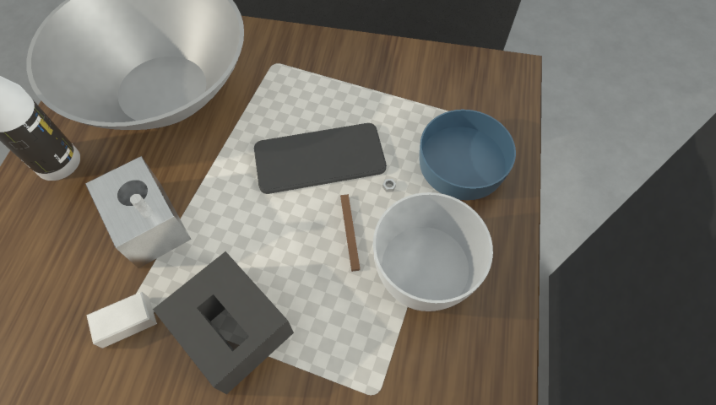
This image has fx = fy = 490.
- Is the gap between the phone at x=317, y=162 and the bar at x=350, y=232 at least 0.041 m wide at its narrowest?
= No
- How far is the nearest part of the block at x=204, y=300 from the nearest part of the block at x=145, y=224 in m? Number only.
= 0.058
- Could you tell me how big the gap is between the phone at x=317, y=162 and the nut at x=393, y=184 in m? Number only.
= 0.011
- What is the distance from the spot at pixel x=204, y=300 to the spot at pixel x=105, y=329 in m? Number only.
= 0.100
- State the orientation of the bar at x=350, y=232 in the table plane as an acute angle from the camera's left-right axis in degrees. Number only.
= 82
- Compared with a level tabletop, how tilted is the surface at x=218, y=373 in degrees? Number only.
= 0
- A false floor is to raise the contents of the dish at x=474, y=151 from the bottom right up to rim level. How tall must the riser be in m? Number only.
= 0.027
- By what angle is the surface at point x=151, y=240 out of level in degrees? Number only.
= 90
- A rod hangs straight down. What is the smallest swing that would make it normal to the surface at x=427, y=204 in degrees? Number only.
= 84
